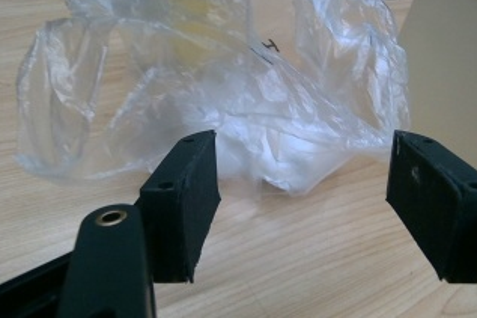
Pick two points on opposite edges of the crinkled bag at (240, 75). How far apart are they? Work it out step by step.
Physical span ~ 18.9 cm
Endpoints: (20, 75), (405, 75)
Span in the image = 405 - 20 = 385 px
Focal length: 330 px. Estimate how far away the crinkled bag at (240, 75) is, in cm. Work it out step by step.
Distance from the camera = focal length * physical span / span in the image = 330 * 18.9 / 385 = 16.2 cm
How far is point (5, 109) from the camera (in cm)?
25.4
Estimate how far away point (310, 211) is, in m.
0.24
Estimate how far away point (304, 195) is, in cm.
24.6
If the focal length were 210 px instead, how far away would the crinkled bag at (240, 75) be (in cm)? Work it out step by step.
Distance from the camera = focal length * physical span / span in the image = 210 * 18.9 / 385 = 10.3 cm
